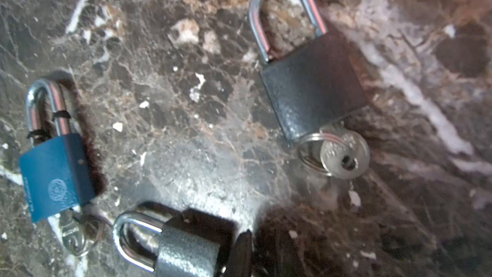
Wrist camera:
<question>If you compare how far the small key seen at 73,234 and the grey padlock seen at 182,266 are from the gripper's fingertips, which one is farther?</question>
<answer>The small key.</answer>
<question>If the robot picked up the ringed key seen at 344,159 and carried it over to the small key seen at 73,234, would it move up or down in the image?</question>
<answer>Down.</answer>
<question>Is the small key seen at 73,234 a place that the ringed key seen at 344,159 reaches by moving closer to the camera or farther from the camera?</question>
<answer>Farther.</answer>
<question>what side of the ringed key seen at 344,159 is the gripper on, horizontally speaking, in this image?</question>
<answer>Left.</answer>
